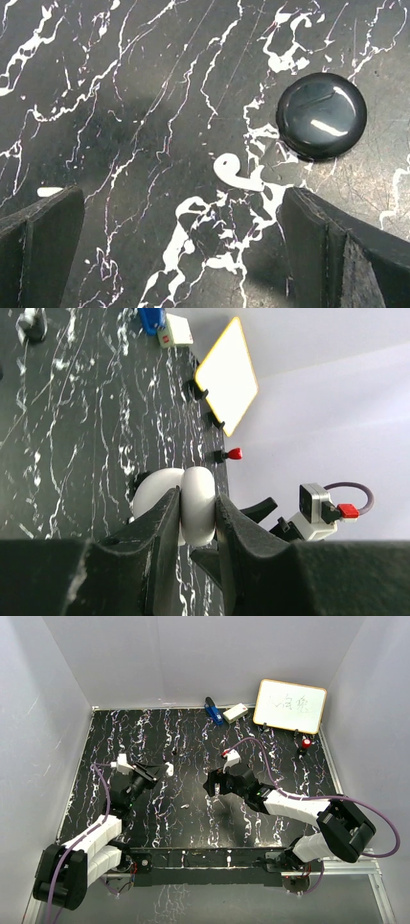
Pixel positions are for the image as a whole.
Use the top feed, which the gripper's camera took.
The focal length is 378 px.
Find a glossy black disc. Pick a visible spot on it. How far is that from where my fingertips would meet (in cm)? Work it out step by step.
Where the fingertips would meet: pixel (182, 194), depth ≈ 14.9 cm
Glossy black disc: pixel (322, 117), depth ≈ 20.5 cm
Ahead = object depth − fingertip depth = 20.5 − 14.9 = 5.6 cm
Right of the fingertips ≈ 7.3 cm
Down from the fingertips ≈ -3.5 cm
Straight-line distance = √(ahead² + right² + down²) = √(5.6² + 7.3² + (-3.5)²) = 9.8 cm
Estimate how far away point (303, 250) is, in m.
0.121
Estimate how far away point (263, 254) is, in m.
0.221
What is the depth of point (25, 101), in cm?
29.1
